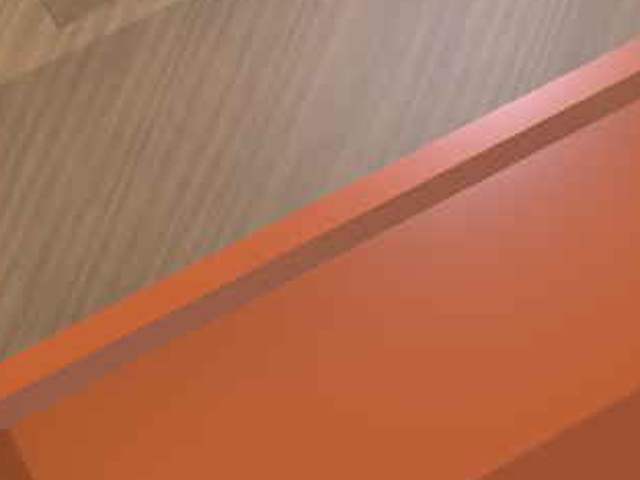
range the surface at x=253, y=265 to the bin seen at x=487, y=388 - 11.8 cm.
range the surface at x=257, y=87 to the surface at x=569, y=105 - 11.7 cm.
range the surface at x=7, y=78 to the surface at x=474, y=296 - 17.3 cm.
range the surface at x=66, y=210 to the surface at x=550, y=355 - 16.9 cm.
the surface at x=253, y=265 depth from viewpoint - 18.4 cm.
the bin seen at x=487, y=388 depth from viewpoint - 26.7 cm.
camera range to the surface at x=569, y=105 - 19.8 cm.
